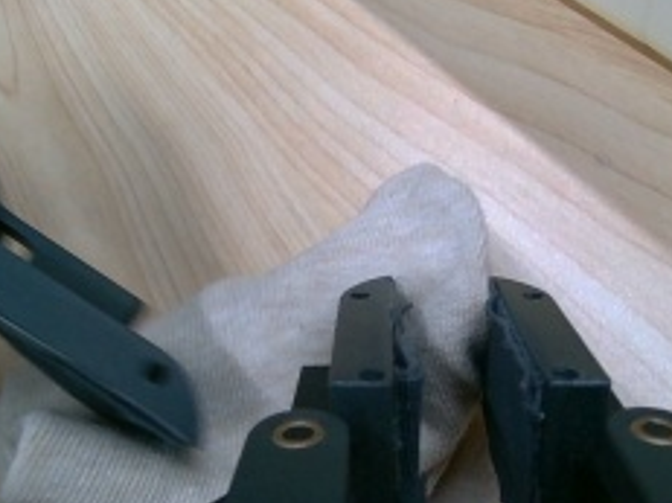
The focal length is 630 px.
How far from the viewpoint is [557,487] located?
0.065m

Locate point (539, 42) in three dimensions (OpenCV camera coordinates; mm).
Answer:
(56, -57, 171)

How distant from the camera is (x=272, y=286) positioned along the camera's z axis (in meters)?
0.102

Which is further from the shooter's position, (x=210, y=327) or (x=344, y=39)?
(x=344, y=39)

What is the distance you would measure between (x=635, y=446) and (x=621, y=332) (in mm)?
70

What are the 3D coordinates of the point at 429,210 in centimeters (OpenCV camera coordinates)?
(1.5, -0.7, 10.4)

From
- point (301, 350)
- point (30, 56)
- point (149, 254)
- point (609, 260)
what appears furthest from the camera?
point (30, 56)

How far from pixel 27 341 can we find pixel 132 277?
70 mm

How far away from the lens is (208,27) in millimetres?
202

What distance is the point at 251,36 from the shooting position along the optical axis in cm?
19.6

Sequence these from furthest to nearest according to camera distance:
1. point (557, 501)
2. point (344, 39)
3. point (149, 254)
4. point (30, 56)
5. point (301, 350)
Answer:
1. point (30, 56)
2. point (344, 39)
3. point (149, 254)
4. point (301, 350)
5. point (557, 501)

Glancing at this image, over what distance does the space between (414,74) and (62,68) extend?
4.35 inches

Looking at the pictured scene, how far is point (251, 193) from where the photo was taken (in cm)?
16.2

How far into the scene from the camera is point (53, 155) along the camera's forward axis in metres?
0.185

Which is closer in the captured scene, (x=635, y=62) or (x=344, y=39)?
(x=635, y=62)

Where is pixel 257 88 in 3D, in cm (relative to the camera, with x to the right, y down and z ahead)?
(-2.2, -4.6, 18.3)

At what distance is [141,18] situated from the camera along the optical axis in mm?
212

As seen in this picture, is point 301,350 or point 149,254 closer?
point 301,350

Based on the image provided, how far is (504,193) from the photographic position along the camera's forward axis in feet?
0.481

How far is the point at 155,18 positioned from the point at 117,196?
0.071 m

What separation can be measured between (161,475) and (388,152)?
0.320 feet

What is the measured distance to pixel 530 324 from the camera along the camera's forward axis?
0.078m

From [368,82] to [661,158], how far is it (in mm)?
78
